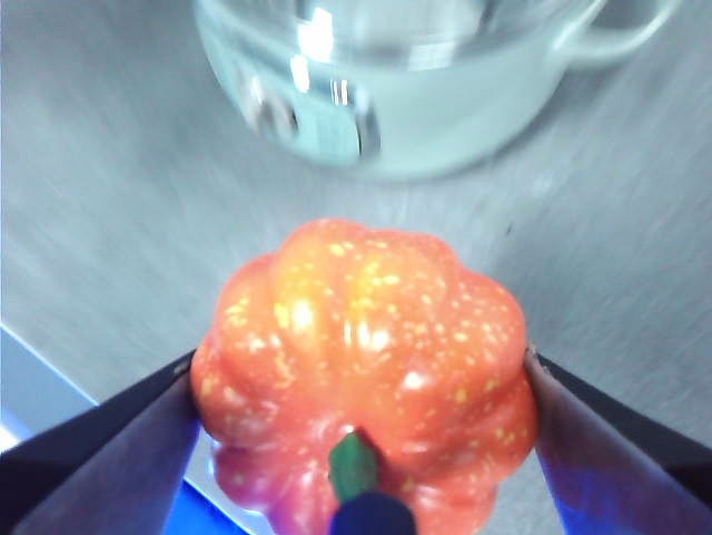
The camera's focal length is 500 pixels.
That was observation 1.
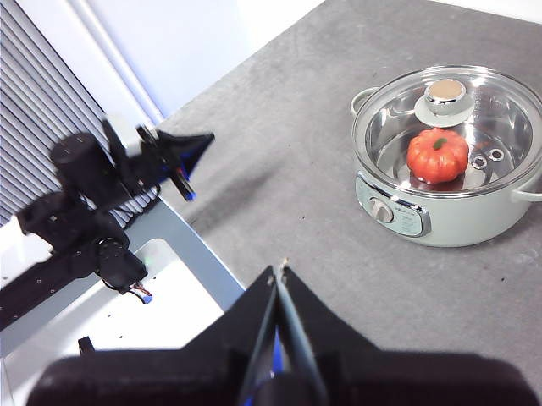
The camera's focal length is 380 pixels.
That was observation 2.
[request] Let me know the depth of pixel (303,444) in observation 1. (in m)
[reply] 0.105
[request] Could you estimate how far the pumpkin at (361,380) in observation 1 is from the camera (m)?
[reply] 0.097
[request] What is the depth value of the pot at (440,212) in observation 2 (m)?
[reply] 0.462
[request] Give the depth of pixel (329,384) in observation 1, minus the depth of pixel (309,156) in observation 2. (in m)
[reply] -0.622
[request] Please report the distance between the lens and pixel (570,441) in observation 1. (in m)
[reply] 0.109
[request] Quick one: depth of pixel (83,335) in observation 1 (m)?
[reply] 0.338
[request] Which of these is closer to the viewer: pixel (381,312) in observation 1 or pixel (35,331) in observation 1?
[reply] pixel (381,312) in observation 1
